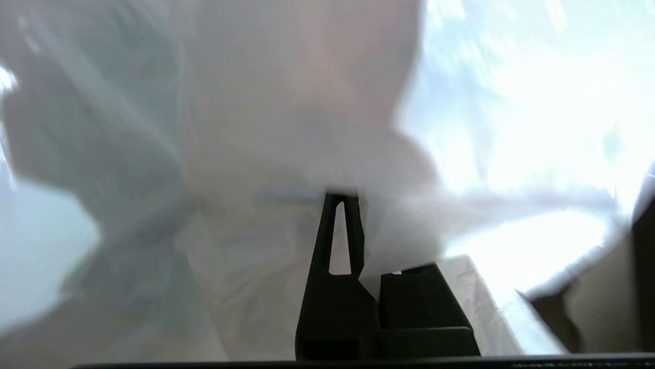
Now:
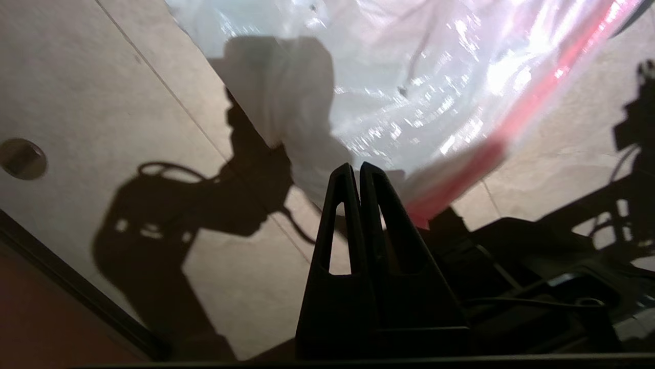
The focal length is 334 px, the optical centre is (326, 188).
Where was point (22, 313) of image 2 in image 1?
out of view
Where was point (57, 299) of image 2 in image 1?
out of view
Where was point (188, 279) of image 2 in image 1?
out of view
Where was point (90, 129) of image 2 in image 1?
out of view
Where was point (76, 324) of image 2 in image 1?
out of view
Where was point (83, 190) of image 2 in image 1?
out of view
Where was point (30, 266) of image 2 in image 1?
out of view
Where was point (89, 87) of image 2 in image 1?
out of view
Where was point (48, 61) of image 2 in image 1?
out of view
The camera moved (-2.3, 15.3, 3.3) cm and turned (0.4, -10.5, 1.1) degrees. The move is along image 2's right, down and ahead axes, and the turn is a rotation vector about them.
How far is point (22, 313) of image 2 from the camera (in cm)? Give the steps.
Match in image 1: out of view, so can't triangulate
Depth ≈ 46.6 cm
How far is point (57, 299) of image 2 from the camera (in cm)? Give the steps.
Match in image 1: out of view, so can't triangulate
Depth ≈ 49.9 cm
